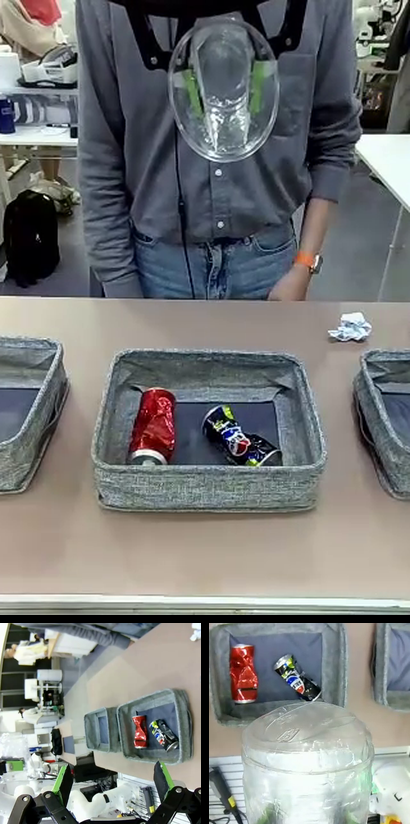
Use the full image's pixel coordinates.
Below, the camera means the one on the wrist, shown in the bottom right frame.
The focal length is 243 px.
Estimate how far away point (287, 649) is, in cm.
50.9
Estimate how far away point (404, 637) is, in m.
0.508
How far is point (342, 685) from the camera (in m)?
0.496
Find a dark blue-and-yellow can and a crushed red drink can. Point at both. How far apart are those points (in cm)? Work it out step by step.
Dark blue-and-yellow can: at (295, 676), depth ≈ 50.1 cm
Crushed red drink can: at (243, 673), depth ≈ 48.9 cm
Difference in the image plane ≈ 11.1 cm
Depth difference = 50.1 - 48.9 = 1.2 cm
Straight-line distance = √(difference in the image plane² + depth difference²) = √(11.1² + 1.2²) = 11.2 cm
